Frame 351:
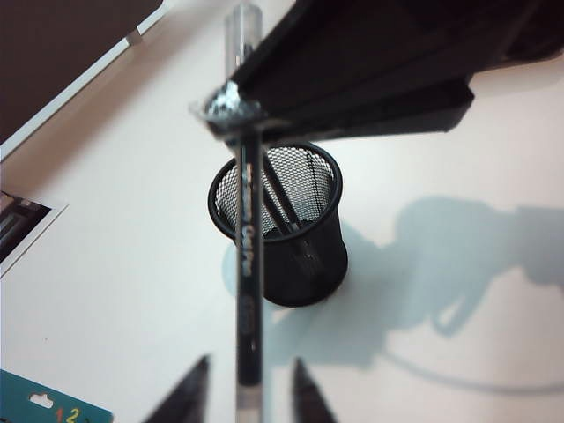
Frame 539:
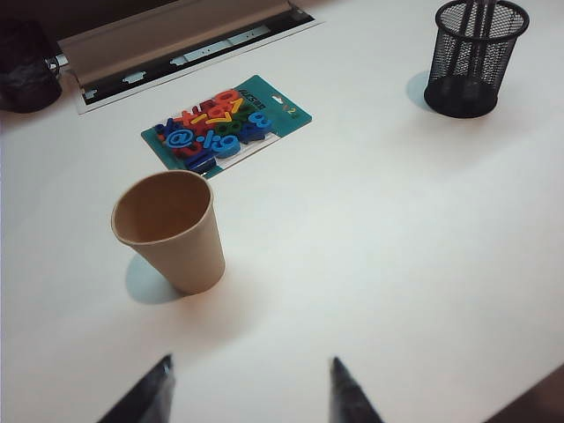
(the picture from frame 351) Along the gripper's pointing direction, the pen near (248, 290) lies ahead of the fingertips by 1.1 inches.
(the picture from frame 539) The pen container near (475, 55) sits 16.3 inches from the gripper's fingertips.
